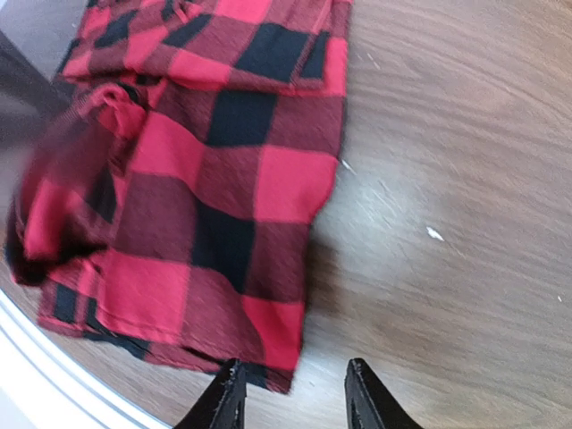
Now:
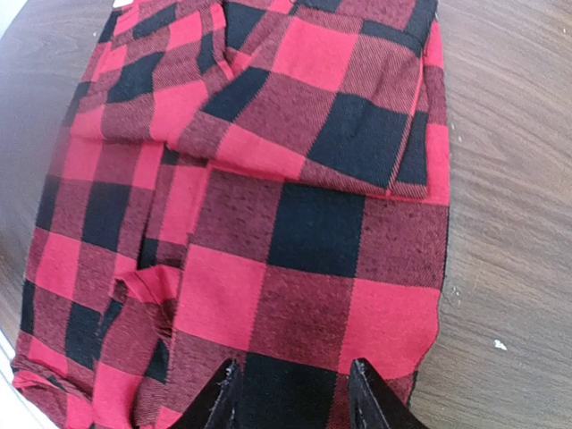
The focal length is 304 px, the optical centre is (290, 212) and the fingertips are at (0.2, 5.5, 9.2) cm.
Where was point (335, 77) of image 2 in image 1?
[259, 13]
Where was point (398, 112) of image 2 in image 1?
[303, 31]
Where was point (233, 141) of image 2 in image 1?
[181, 60]
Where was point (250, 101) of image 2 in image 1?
[196, 34]
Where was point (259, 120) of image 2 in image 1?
[201, 45]
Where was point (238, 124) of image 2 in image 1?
[185, 49]
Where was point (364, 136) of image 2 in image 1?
[275, 49]
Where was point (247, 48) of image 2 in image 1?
[198, 1]
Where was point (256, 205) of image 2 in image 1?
[198, 106]
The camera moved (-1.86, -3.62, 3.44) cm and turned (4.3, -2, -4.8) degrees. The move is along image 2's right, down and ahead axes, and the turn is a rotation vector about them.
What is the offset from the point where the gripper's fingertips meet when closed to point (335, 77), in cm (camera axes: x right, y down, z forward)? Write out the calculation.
Same point in image 1: (259, 13)
Lens distortion: too large to triangulate
Depth by eye ≈ 13.7 cm
Right of the camera ≈ 2.2 cm
Down from the camera ≈ -6.6 cm
From the fingertips = (right, down, depth) − fingertips = (2.2, -6.6, 13.7) − (0.2, 5.5, 9.2) = (2.0, -12.1, 4.5) cm
Is that point where the fingertips would close? no
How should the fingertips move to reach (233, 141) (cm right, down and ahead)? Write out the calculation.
Same point in image 1: (181, 60)
Lens distortion: too large to triangulate
Depth by eye ≈ 13.4 cm
Right of the camera = (x − centre x) × depth / focal length = (233 − 290) × 13.4 / 304 = -2.5 cm
Down from the camera = (y − centre y) × depth / focal length = (141 − 212) × 13.4 / 304 = -3.1 cm
From the fingertips = (right, down, depth) − fingertips = (-2.5, -3.1, 13.4) − (0.2, 5.5, 9.2) = (-2.7, -8.6, 4.2) cm
Is that point where the fingertips would close? no
